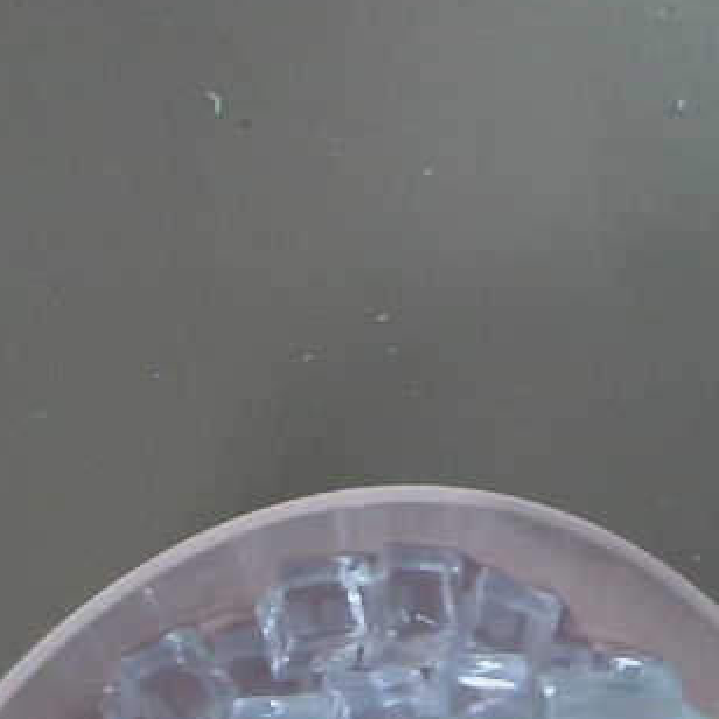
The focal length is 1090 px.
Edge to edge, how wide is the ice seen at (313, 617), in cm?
Approx. 2.4 centimetres.

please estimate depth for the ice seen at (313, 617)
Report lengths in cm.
Approx. 24.8 centimetres.

